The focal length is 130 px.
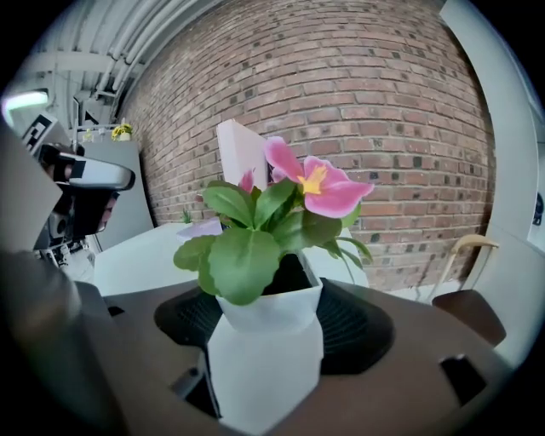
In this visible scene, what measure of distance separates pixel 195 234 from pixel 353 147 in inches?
25.42

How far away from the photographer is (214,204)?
0.221ft

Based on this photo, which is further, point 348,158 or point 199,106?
point 199,106

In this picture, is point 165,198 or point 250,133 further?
point 165,198

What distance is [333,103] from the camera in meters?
0.343

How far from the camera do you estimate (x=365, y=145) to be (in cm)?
35.5

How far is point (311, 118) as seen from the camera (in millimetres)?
388

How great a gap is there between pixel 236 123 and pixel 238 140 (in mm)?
39

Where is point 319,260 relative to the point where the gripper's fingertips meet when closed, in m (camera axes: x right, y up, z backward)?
(0.115, -0.051, -0.176)

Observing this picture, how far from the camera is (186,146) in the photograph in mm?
606

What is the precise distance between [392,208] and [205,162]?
861 millimetres

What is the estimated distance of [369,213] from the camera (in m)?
0.419

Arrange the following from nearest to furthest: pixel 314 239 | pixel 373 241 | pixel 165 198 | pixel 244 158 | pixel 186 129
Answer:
pixel 314 239 → pixel 244 158 → pixel 373 241 → pixel 186 129 → pixel 165 198

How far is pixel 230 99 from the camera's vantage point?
0.450 metres

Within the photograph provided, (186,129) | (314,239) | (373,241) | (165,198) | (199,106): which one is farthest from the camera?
(165,198)

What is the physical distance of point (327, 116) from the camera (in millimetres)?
367

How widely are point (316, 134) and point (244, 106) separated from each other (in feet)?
1.084

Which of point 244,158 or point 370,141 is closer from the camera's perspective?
point 244,158

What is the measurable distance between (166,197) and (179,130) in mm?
502

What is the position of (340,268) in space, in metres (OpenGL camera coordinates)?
(0.140, -0.112, -0.241)

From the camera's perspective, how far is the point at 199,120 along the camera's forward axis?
0.530 metres

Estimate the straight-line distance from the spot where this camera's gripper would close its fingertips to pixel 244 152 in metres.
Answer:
0.265

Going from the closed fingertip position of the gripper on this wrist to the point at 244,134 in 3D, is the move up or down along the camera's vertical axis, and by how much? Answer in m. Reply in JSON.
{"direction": "up", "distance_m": 0.246}

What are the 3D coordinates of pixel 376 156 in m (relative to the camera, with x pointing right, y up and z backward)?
(0.358, 0.206, -0.352)

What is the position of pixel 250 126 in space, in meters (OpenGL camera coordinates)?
(-0.094, 0.368, -0.466)

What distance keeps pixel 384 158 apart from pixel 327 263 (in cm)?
41.3

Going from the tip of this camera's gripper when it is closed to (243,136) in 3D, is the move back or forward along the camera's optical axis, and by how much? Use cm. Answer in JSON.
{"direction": "forward", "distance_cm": 15.9}
